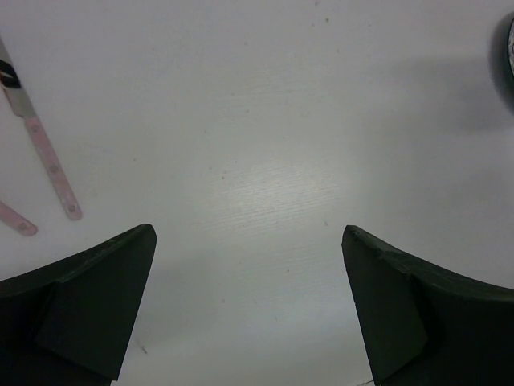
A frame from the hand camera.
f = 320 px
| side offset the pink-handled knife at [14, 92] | Left by 24.8 centimeters |
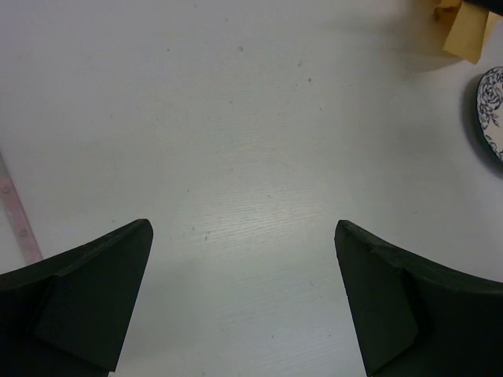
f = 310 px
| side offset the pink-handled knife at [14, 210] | Left by 22.7 centimeters |
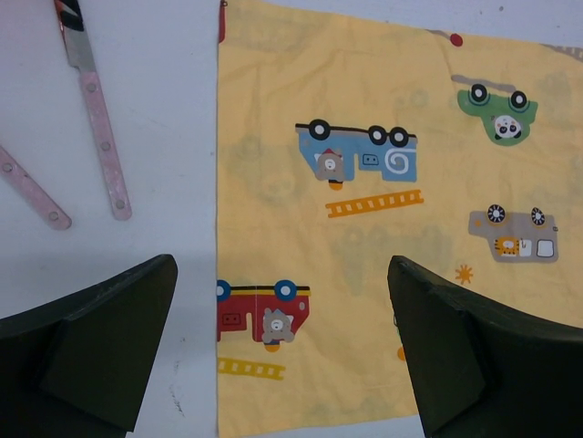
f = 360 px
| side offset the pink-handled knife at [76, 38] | Left by 16.1 centimeters |
